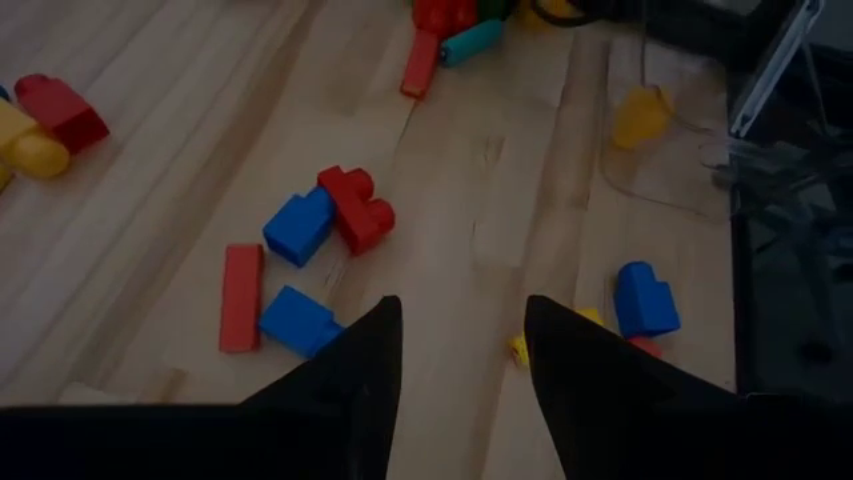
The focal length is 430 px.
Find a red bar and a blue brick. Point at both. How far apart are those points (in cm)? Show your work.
Red bar: at (244, 255), depth ≈ 31.0 cm
Blue brick: at (297, 231), depth ≈ 30.6 cm
Difference across the image ≈ 4.3 cm
Depth difference = 31.0 − 30.6 = 0.4 cm
Total distance = √(difference across the image² + depth difference²) = √(4.3² + 0.4²) = 4.3 cm
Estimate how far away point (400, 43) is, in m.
0.440
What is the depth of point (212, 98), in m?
0.373
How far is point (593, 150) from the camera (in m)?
0.430
